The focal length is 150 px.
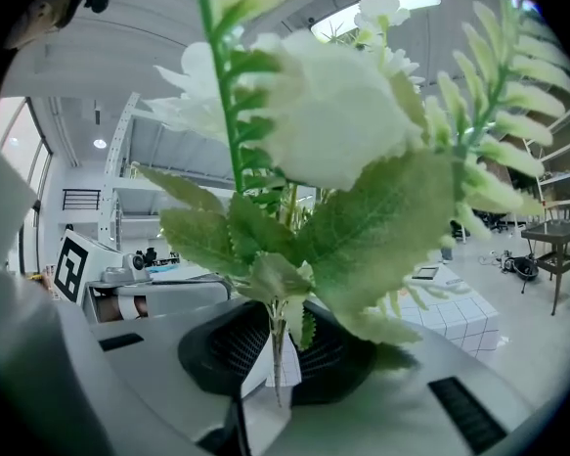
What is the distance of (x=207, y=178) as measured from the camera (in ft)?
4.379

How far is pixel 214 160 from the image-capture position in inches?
44.48

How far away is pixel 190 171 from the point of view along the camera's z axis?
3.833 feet

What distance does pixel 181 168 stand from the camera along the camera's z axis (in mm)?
1077

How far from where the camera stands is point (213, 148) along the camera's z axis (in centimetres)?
96.6

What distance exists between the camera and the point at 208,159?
1076mm

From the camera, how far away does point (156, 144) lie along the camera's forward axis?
28.43 inches

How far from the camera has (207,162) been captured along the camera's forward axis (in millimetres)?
1123
